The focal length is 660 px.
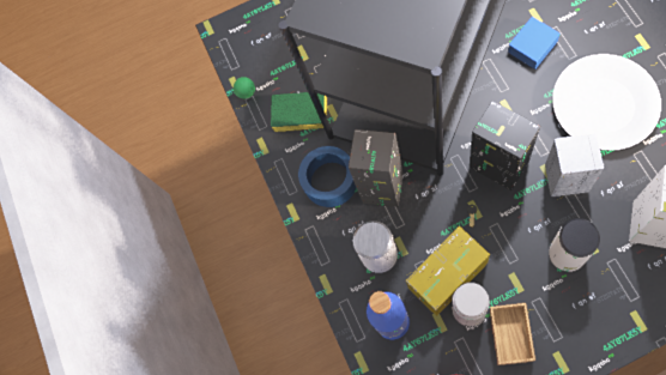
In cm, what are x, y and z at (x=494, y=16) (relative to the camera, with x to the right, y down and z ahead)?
(32.8, -34.9, 132.1)

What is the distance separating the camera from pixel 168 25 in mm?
2308

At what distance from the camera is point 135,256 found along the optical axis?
1541mm

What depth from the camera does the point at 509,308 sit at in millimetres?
1138

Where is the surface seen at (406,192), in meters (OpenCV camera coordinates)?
(0.140, 0.009, 1.248)

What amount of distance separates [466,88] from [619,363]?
1.892 feet

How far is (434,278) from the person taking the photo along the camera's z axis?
3.653 ft

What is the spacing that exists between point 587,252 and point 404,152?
39.2 cm

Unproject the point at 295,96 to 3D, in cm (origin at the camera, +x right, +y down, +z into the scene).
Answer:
(-7.3, -18.0, 132.1)

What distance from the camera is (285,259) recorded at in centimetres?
197.4

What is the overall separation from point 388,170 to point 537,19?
0.497m

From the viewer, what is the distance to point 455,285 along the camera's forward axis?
3.620ft

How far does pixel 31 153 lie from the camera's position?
1274 mm

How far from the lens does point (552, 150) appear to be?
112.9 centimetres

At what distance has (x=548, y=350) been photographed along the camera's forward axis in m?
1.114
